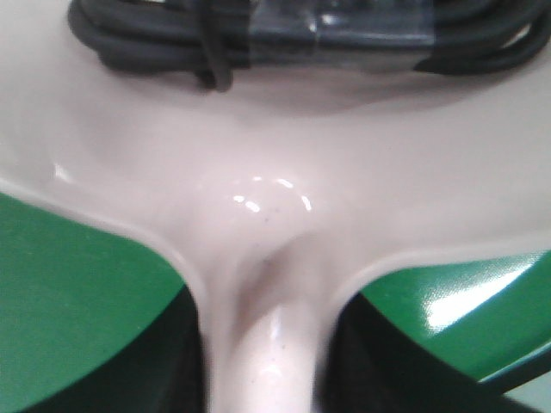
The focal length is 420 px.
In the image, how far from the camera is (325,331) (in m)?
0.092

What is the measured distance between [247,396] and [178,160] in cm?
6.6

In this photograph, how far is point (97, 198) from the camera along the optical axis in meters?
0.121

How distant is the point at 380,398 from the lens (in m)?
0.061

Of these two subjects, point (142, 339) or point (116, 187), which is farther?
point (116, 187)

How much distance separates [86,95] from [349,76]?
0.077 meters

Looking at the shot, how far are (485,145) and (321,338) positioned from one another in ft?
0.224

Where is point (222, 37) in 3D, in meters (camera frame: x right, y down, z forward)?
(-0.010, -0.035, 0.099)

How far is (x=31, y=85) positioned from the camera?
116mm

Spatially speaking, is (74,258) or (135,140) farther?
(74,258)

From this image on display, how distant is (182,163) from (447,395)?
0.087 m

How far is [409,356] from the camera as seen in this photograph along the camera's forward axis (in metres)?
0.072

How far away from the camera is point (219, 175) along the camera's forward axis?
12.2 cm

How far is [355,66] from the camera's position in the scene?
0.114m

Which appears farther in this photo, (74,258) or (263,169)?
(74,258)

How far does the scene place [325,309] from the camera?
9.4 cm

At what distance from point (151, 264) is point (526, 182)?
14.4cm

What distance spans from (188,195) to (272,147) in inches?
1.12

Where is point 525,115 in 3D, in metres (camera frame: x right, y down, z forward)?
(0.069, -0.019, 0.112)

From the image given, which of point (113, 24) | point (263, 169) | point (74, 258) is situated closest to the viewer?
point (113, 24)

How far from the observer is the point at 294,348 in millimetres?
87

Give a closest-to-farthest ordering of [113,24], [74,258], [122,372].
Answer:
[122,372], [113,24], [74,258]

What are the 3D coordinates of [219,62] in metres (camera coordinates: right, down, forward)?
(-0.011, -0.031, 0.105)
